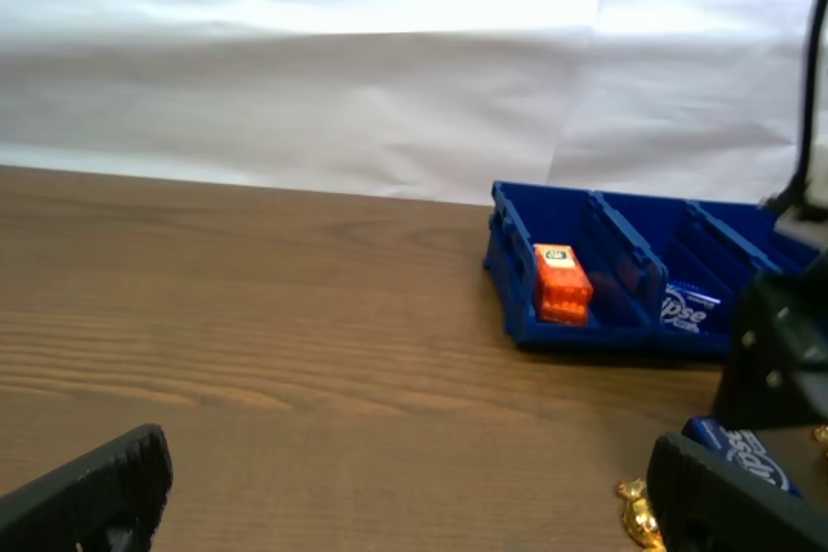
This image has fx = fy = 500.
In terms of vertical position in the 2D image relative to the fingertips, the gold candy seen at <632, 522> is further down.
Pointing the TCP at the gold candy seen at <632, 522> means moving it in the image down.
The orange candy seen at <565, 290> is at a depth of 40.2 centimeters.
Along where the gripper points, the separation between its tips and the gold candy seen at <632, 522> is 12.2 centimeters.
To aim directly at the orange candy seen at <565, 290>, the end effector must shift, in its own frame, down.
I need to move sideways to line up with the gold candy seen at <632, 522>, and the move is 12.2 centimeters to the right.
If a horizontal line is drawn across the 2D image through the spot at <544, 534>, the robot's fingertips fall above it.
